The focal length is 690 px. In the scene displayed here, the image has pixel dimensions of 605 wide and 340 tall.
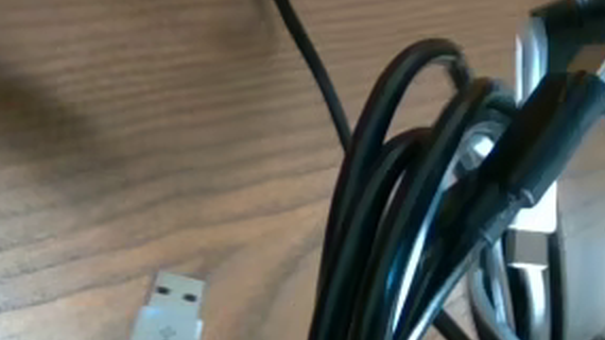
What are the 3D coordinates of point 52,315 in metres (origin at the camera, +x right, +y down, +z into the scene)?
(-0.074, 0.043, 0.205)

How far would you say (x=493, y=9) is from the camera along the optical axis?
34.4 centimetres

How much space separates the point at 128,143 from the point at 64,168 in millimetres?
21

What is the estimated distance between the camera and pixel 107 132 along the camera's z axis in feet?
0.689

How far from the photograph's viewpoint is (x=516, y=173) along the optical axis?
0.096 m

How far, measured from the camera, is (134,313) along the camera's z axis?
224 millimetres

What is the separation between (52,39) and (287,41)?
8.8 centimetres

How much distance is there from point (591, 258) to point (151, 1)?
14.86 inches

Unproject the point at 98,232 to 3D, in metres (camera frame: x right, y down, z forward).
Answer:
(-0.062, 0.019, 0.212)

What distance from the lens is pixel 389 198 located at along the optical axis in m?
0.095

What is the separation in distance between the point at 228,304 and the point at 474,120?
169mm

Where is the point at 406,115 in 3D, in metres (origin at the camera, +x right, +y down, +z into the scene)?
(0.046, -0.023, 0.303)

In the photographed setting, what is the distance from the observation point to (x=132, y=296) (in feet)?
0.733

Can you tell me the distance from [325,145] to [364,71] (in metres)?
0.036

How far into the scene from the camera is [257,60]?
0.247 metres

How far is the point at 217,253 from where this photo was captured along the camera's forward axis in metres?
0.245

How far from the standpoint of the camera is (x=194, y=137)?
9.13 inches

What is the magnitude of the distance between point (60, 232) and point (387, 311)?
142 mm
